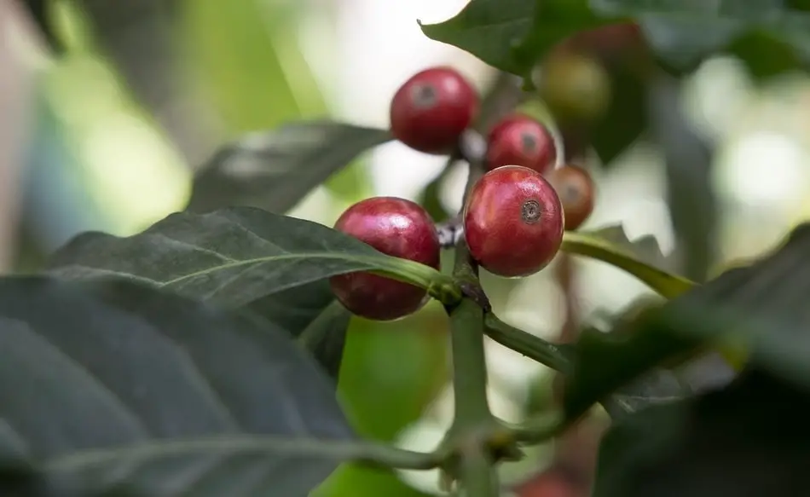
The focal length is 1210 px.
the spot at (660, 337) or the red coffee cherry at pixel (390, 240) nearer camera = the spot at (660, 337)
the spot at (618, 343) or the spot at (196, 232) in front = the spot at (618, 343)
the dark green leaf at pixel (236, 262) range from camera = 14.2cm
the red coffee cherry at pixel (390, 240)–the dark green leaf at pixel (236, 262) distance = 2.0cm
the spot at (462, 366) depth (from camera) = 13.9cm
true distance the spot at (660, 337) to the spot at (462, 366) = 3.2cm
